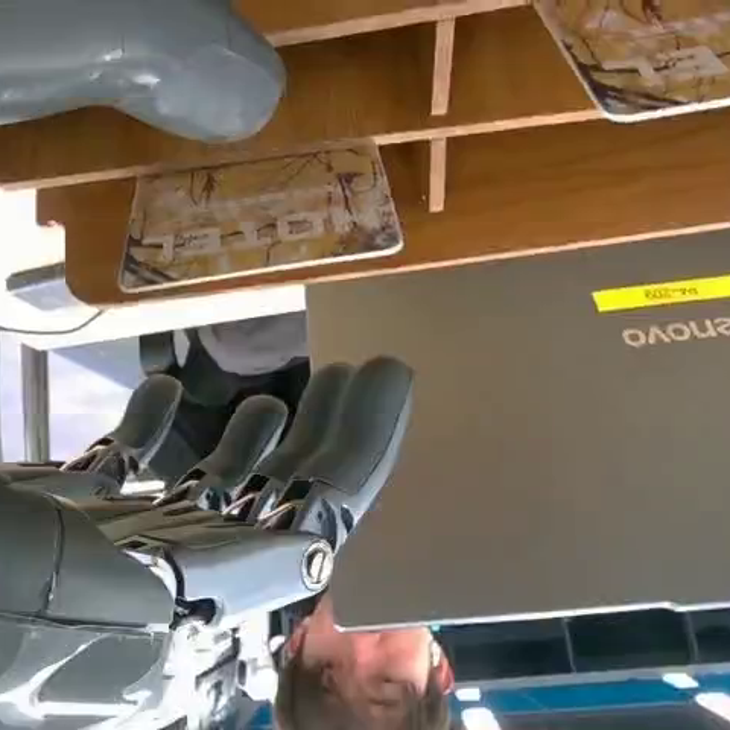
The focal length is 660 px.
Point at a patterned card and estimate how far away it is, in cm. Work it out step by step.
Location: (259, 213)
Endpoints: (126, 236), (391, 197)
Size in pixels = √((391 - 126)² + (236 - 197)²) = 268 px
Physical size ≈ 5.5 cm
Depth = focal length · physical size / size in pixels = 660 · 5.5 / 268 = 13.5 cm
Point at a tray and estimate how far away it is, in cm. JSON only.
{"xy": [434, 114], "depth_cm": 14.3}
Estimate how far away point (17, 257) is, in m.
0.467
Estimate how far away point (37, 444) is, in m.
1.978
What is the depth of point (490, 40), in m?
0.146
